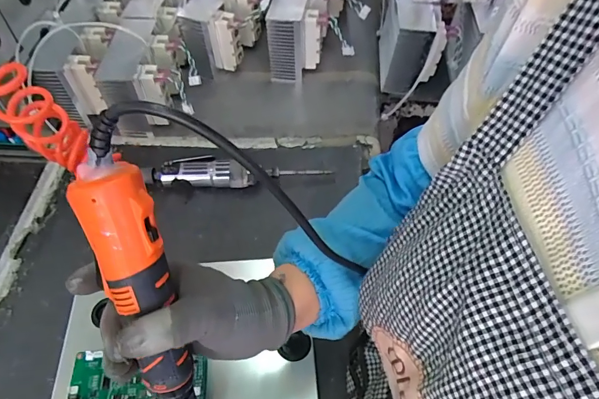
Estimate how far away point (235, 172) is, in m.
0.616
